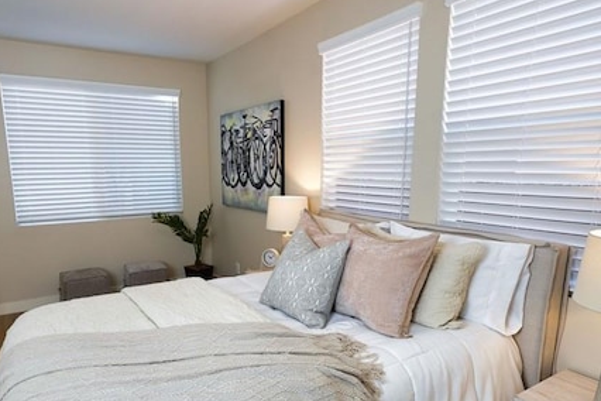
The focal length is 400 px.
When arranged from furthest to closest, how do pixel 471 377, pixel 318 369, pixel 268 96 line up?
1. pixel 268 96
2. pixel 471 377
3. pixel 318 369

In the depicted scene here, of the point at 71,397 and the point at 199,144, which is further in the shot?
the point at 199,144

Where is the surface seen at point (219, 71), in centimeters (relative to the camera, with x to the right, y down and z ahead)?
(-88, -135, 433)

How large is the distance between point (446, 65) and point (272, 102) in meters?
1.56

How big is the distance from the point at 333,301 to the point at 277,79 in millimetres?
2179

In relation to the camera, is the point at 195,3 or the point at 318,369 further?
the point at 195,3

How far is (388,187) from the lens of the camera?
2567 mm

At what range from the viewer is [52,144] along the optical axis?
3.81 meters

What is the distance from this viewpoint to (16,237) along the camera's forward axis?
363 cm

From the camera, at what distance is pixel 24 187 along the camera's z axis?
3.68 metres

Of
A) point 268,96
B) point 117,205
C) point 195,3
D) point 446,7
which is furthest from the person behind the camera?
point 117,205

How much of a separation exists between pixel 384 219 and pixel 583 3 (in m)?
1.33

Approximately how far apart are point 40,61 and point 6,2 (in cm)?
100

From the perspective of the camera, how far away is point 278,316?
1.88 m

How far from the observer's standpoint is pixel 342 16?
2.82 m

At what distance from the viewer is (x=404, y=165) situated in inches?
97.3

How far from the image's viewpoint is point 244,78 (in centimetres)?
388

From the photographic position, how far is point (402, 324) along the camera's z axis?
5.50 feet

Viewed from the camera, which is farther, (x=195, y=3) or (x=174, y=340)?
(x=195, y=3)

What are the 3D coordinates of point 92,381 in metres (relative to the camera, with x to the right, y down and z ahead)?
(-0.64, 0.56, 1.12)

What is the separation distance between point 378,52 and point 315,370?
200 cm

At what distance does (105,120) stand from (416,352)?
383cm

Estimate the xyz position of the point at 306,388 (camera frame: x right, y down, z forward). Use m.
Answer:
(0.02, 0.58, 1.19)
